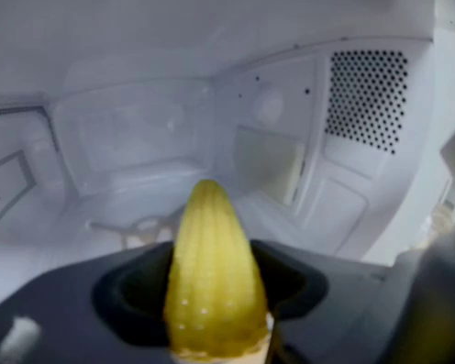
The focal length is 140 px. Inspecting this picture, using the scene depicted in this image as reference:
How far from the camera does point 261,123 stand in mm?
140

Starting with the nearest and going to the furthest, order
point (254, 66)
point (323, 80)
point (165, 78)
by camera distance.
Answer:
point (323, 80) → point (254, 66) → point (165, 78)

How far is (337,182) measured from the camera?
3.54 inches

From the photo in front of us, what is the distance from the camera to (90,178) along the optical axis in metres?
0.171

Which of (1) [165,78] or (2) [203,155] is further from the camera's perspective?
(2) [203,155]

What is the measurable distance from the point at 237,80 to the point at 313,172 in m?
0.135

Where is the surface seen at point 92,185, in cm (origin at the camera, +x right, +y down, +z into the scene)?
(-23.2, 1.0, 17.6)

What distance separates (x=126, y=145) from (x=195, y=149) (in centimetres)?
11.9

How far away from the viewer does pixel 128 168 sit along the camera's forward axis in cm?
20.2

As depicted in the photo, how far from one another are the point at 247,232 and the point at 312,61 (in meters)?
0.166

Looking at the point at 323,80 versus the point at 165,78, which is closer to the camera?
the point at 323,80

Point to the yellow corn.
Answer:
(214, 278)

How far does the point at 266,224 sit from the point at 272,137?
0.095 meters

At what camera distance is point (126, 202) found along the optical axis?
0.584ft

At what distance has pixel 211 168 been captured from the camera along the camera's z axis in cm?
26.1

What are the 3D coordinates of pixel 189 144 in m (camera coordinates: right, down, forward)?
(-0.067, -0.067, 0.232)

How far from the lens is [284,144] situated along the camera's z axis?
0.123 m

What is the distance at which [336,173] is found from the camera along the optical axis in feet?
0.295
